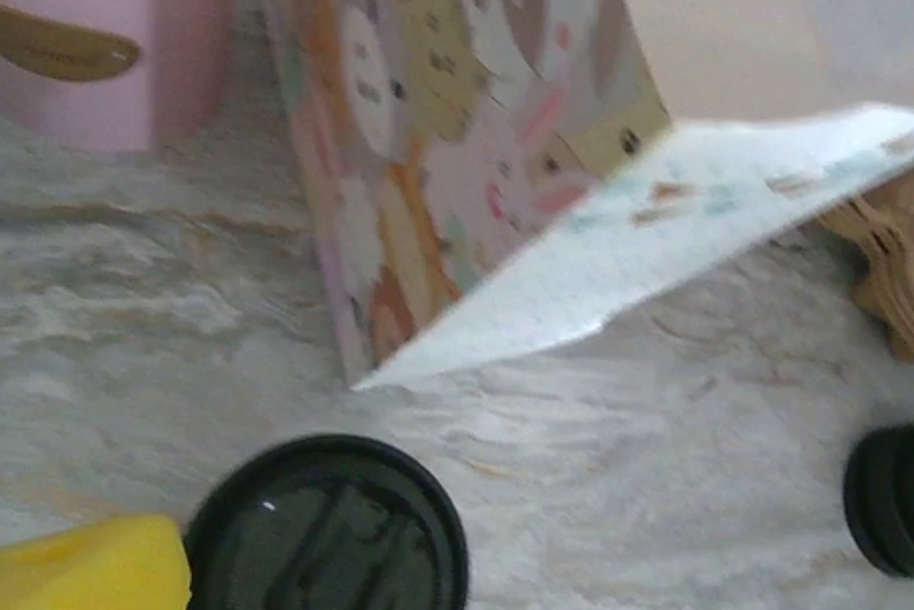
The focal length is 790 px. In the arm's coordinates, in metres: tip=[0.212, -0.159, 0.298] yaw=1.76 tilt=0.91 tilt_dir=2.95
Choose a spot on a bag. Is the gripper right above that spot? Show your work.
Bag: pixel (459, 122)
Going straight down, the gripper lands at: (341, 568)
Offset right in the image ~ 0.007 m
Offset up in the image ~ 0.111 m
Image right, in the arm's axes = (cos(yaw), sin(yaw)) = (cos(1.76), sin(1.76)) = (-0.188, 0.982)
Image up, in the arm's axes = (-sin(yaw), cos(yaw)) = (-0.982, -0.188)
Move = offset right * image right + offset up * image up = 0.007 * (-0.188, 0.982) + 0.111 * (-0.982, -0.188) = (-0.110, -0.014) m
New position = tip + move = (0.212, -0.159) + (-0.110, -0.014) = (0.102, -0.173) m
Length of the move = sqrt((-0.110)**2 + (-0.014)**2) = 0.111 m
Lined up (within 0.02 m)? 0.111 >= 0.02, so no
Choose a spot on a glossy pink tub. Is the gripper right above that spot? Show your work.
Glossy pink tub: pixel (91, 21)
Going straight down, the gripper lands at: (341, 568)
Offset right in the image ~ -0.099 m
Offset up in the image ~ 0.170 m
Image right, in the arm's axes = (cos(yaw), sin(yaw)) = (cos(1.76), sin(1.76)) = (-0.188, 0.982)
Image up, in the arm's axes = (-sin(yaw), cos(yaw)) = (-0.982, -0.188)
Move = offset right * image right + offset up * image up = -0.099 * (-0.188, 0.982) + 0.170 * (-0.982, -0.188) = (-0.148, -0.129) m
New position = tip + move = (0.212, -0.159) + (-0.148, -0.129) = (0.064, -0.288) m
Length of the move = sqrt((-0.148)**2 + (-0.129)**2) = 0.196 m
Lined up (within 0.02 m)? 0.196 >= 0.02, so no
